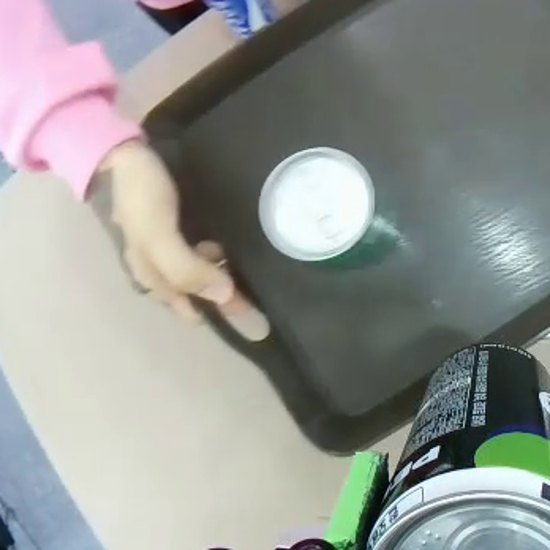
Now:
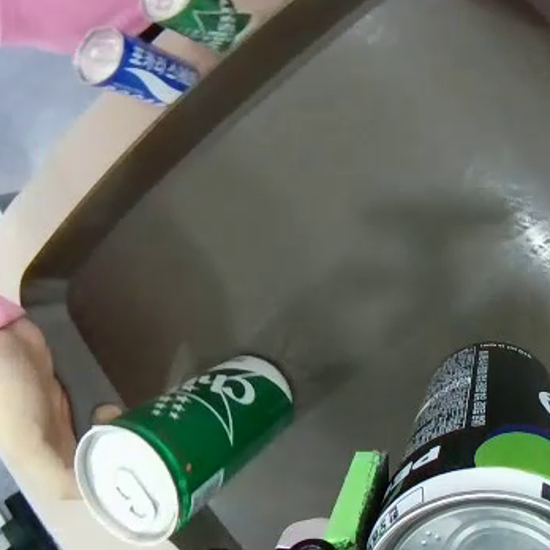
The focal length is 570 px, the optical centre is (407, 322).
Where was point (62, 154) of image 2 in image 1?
[134, 77]
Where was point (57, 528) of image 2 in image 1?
[62, 454]
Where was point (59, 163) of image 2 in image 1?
[129, 85]
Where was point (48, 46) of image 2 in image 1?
out of view
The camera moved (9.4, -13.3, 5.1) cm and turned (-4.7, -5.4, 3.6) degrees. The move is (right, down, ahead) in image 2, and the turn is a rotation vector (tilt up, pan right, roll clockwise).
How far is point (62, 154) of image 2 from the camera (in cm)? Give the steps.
In image 1: (134, 77)
Lens distortion: too large to triangulate
Depth by eye: about 53.1 cm
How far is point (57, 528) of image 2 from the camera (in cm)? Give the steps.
In image 1: (62, 454)
Lens distortion: too large to triangulate
Depth by eye: about 61.9 cm
